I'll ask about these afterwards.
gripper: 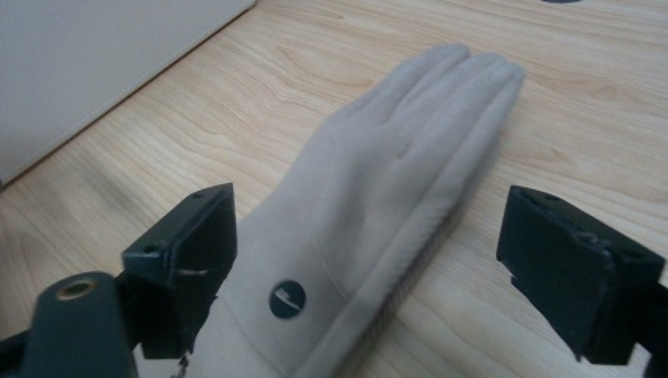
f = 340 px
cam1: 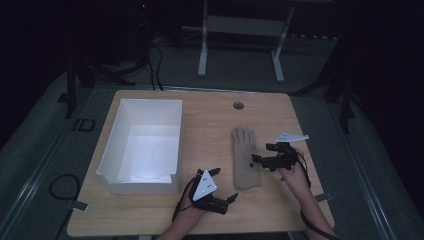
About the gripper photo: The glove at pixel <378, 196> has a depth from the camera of 6.4 in.
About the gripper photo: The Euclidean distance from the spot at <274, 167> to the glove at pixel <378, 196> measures 3.2 in.
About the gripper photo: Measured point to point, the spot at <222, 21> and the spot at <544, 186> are 11.7 in apart.
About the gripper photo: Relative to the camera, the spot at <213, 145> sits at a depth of 9.3 in.
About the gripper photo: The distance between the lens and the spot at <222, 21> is 12.5 in.
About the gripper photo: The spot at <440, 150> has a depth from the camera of 6.5 in.
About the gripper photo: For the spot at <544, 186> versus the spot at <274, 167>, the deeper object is the spot at <274, 167>.
